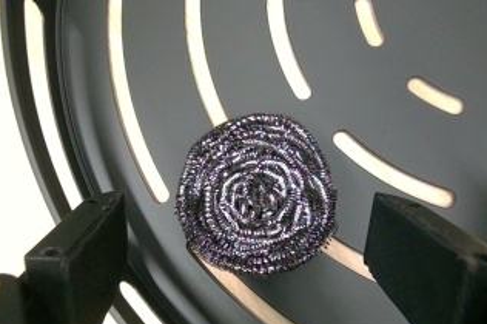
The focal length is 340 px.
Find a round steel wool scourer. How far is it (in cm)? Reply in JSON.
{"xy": [256, 198], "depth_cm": 11.3}
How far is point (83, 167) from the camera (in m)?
0.161
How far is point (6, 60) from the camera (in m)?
0.129
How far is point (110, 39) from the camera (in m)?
0.168
